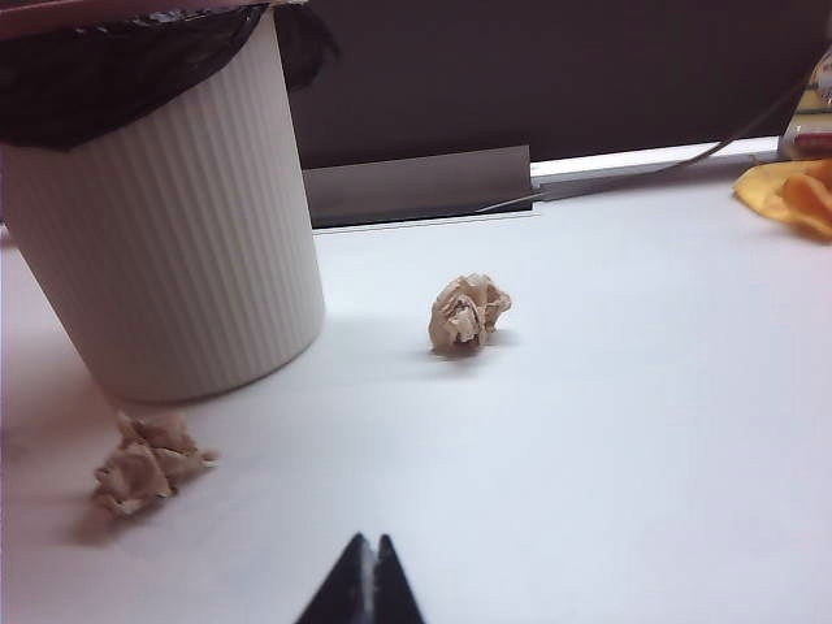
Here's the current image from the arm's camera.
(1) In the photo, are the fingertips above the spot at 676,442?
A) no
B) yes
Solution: A
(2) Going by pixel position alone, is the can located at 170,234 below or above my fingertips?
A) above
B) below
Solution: A
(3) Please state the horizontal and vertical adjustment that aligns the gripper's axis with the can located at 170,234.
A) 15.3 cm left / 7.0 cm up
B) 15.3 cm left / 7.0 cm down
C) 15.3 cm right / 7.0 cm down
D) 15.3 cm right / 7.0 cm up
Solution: B
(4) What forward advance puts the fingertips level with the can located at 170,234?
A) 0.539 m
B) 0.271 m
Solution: B
